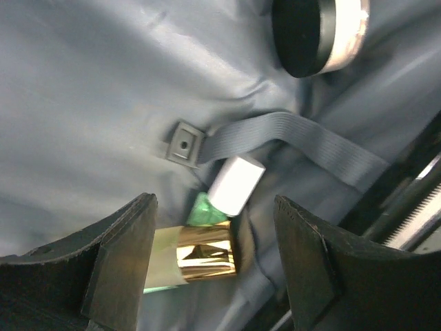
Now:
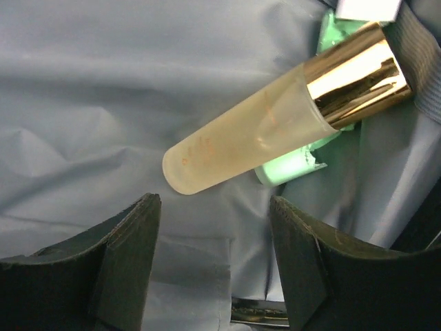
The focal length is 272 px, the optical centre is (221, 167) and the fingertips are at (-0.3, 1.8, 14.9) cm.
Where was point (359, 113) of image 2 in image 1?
[204, 278]
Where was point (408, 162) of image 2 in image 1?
[226, 315]
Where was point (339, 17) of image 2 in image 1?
[208, 200]
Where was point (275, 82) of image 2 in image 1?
[155, 234]
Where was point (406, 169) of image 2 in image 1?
[224, 319]
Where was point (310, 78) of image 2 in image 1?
[181, 244]
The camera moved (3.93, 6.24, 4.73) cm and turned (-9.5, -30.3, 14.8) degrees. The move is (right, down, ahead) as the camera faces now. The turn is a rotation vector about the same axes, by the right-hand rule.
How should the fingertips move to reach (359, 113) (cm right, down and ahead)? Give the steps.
Match in image 1: (204, 278)
Lens distortion: small
Without the rotation = (204, 278) rotated by (9.5, 30.3, -14.8) degrees = (381, 220)
Disparity in y = 220 − 113 = 107 px
Pixels from centre = 220 − 167 = 53 px
Depth = (focal length × move down − pixels from centre × move ahead) / disparity = (272 × 6.24 − 53 × 4.73) / 107 = (1697.28 − 250.69) / 107 = 1446.59 / 107 = 13.5 cm
Right of the camera = (x − centre x) × depth / focal length = (359 − 221) × 13.5 / 272 = 6.8 cm
Down from the camera = (y − centre y) × depth / focal length = (113 − 167) × 13.5 / 272 = -2.7 cm
From the fingertips = (right, down, depth) − fingertips = (6.8, -2.7, 13.5) − (-0.3, 1.8, 14.9) = (7.1, -4.5, -1.4) cm
Between the fingers? no
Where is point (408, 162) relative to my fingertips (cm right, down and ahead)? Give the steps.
Match in image 1: (226, 315)
Lens distortion: small
Without the rotation = (226, 315) rotated by (9.5, 30.3, -14.8) degrees = (418, 257)
Disparity in y = 257 − 162 = 95 px
Pixels from centre = 257 − 167 = 90 px
Depth = (focal length × move down − pixels from centre × move ahead) / disparity = (272 × 6.24 − 90 × 4.73) / 95 = (1697.28 − 425.7) / 95 = 1271.58 / 95 = 13.4 cm
Right of the camera ≈ 9.4 cm
Down from the camera ≈ -0.2 cm
From the fingertips = (right, down, depth) − fingertips = (9.4, -0.2, 13.4) − (-0.3, 1.8, 14.9) = (9.7, -2.0, -1.5) cm
Between the fingers? no
